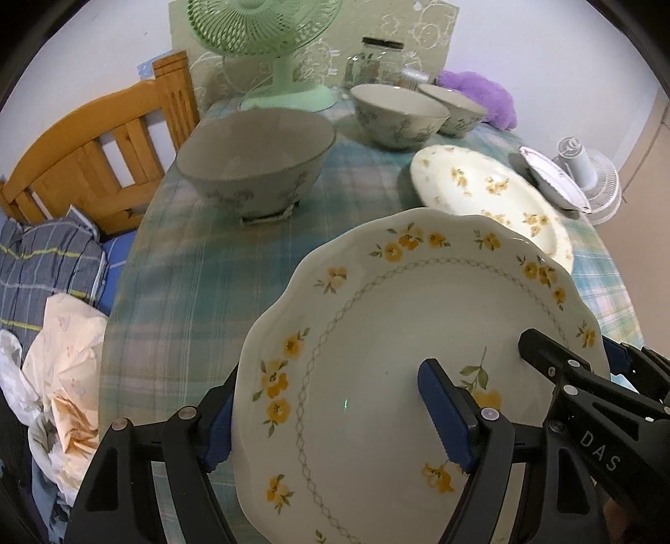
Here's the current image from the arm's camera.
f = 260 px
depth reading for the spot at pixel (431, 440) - 10.5 cm.
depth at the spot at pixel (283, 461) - 8.5 cm.
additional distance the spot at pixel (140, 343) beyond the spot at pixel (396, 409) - 3.4 cm.
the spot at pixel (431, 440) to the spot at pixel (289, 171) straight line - 16.8 cm.
